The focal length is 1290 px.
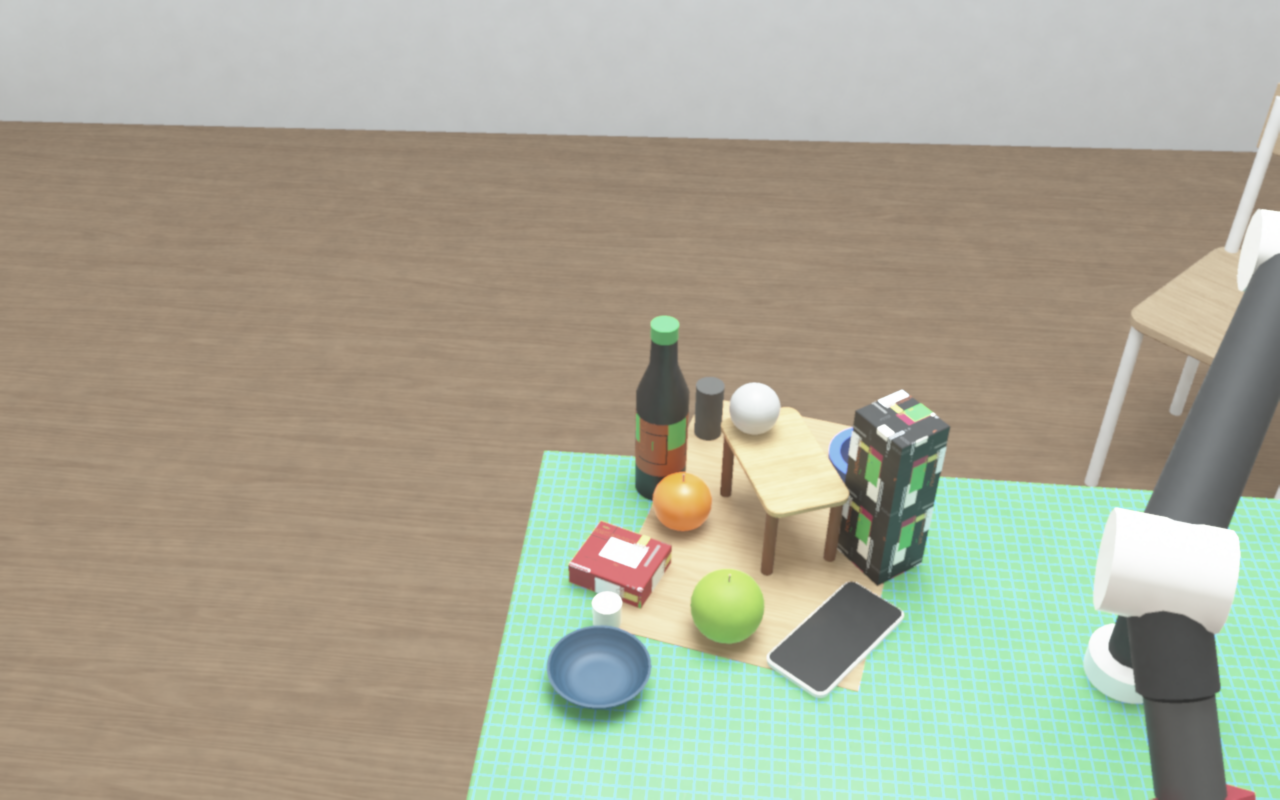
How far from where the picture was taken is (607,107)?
4182mm

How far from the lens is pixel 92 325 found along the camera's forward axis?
336.9 centimetres

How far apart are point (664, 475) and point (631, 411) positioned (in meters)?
1.641

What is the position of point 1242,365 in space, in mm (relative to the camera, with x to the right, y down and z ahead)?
(392, -22, 842)

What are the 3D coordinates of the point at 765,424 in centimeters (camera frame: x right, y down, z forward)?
(13.7, 2.7, 141.2)

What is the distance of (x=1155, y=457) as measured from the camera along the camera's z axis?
3006mm

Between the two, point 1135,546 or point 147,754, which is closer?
point 1135,546

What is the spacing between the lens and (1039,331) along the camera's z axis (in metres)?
3.399

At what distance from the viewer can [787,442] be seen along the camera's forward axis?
1431mm

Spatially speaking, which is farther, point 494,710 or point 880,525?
point 880,525

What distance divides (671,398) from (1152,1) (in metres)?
3.161

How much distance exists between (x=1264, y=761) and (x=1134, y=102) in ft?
10.859

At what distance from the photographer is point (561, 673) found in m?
1.292

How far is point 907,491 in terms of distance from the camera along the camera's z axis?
132.8 centimetres

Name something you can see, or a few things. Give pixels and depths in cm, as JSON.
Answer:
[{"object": "bottle", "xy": [661, 411], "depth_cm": 141.8}, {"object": "bowl", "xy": [599, 667], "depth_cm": 130.6}]

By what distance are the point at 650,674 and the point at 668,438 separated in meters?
0.285

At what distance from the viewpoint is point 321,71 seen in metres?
4.135

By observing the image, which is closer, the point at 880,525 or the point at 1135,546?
the point at 1135,546
